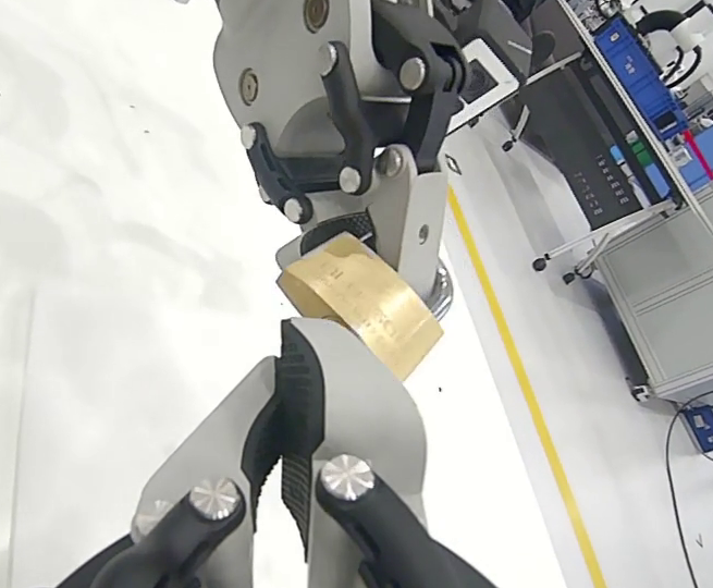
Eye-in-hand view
Prompt: Estimate the distance from the camera to the surface at <652, 423>. (Unit: m) Format: JSON
Response: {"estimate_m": 3.08}

Prompt: Estimate the distance from the camera to the surface at <543, 185>. (Unit: m) Format: JSON
Response: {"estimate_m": 3.89}

Prompt: Estimate the distance from the camera to the surface at <146, 41>. (Unit: m) Format: JSON
Response: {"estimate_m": 0.44}

Prompt: Estimate the distance from the camera to the surface at <506, 146>. (Unit: m) Format: JSON
Response: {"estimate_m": 3.77}

Prompt: Estimate the distance from the camera to the surface at <131, 199>. (Unit: m) Format: JSON
Response: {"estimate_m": 0.33}

Prompt: Estimate the distance from the camera to the surface at <588, 259>. (Unit: m) Format: JSON
Response: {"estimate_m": 3.14}

Prompt: How far apart are the surface at <506, 146> and the surface at <652, 423> in real space, point to point (m)? Format: JSON
Response: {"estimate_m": 1.94}

